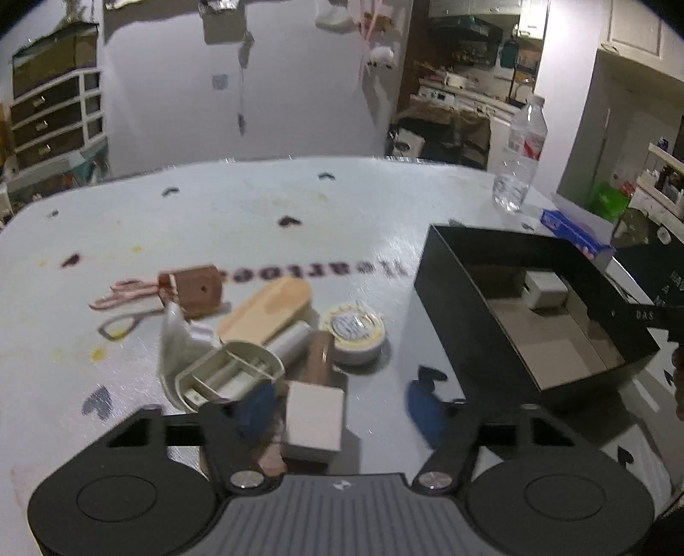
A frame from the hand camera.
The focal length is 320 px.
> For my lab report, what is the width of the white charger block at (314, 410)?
Looks like 0.030 metres.
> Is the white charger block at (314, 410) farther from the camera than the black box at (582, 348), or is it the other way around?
The more distant is the black box.
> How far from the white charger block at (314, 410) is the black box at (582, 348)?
That's roughly 0.282 metres.
